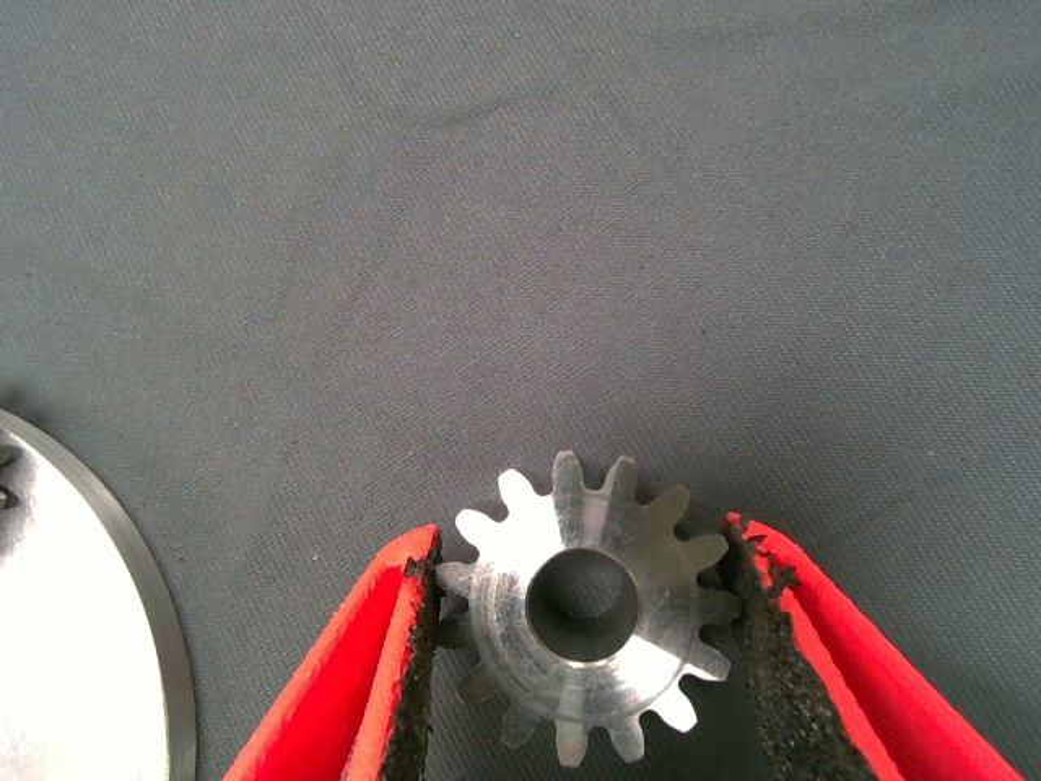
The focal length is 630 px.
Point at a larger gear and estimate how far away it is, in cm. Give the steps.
Pixel: (594, 671)
Endpoints: (460, 615), (736, 599)
Span in pixels = √((736 - 460)² + (615 - 599)²) = 276 px
Real span ≈ 3.8 cm
Depth = focal length · real span / span in pixels = 630 · 3.8 / 276 = 8.7 cm
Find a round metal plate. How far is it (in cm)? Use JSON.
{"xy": [95, 674], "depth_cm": 10.1}
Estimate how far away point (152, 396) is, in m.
0.111
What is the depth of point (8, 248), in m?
0.115
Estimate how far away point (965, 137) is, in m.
0.109
